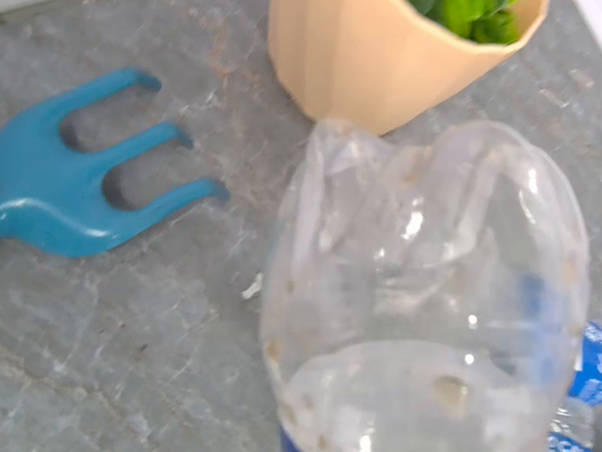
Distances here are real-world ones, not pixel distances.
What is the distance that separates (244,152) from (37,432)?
0.159 metres

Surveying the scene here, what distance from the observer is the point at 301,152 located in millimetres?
282

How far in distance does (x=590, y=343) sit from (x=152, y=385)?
26.1cm

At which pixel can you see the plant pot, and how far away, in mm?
(371, 38), 194 mm

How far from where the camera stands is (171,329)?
23.3cm

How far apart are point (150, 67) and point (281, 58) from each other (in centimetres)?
7.2

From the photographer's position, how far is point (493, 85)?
362 mm

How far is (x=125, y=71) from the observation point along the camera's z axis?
0.242 meters

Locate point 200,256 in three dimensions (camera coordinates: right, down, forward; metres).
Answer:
(-0.050, 0.016, 0.247)

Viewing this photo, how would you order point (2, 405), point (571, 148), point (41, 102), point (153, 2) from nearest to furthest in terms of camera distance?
point (2, 405), point (41, 102), point (153, 2), point (571, 148)

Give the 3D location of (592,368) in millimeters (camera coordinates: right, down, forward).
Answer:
(190, 87, 243)

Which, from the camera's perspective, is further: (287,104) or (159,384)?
(287,104)

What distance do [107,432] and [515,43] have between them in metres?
0.260

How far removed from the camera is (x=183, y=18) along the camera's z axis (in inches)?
11.04

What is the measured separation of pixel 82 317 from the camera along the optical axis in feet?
0.737

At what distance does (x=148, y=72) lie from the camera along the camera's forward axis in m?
0.265

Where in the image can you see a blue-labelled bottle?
[427,304]

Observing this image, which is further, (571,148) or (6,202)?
(571,148)

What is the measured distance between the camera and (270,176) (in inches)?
10.70
